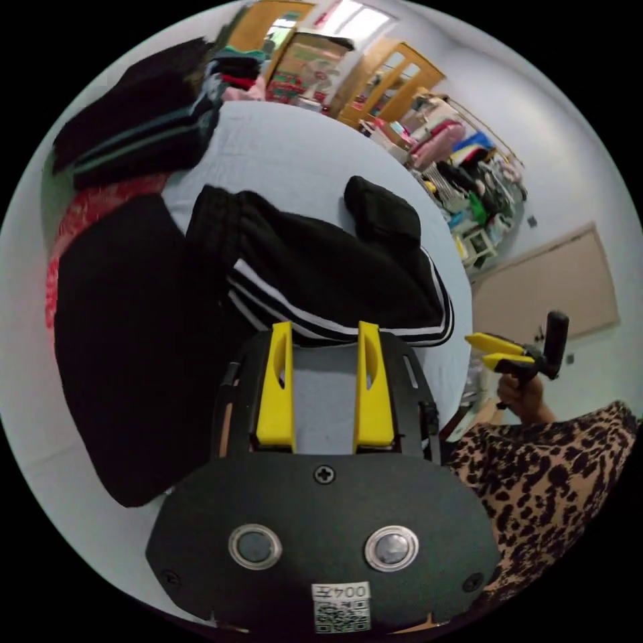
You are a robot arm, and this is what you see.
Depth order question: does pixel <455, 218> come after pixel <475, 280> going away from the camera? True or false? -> False.
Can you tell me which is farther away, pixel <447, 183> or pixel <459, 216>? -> Pixel <459, 216>.
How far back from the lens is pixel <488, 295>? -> About 1.99 meters.
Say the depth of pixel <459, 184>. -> About 1.20 meters.
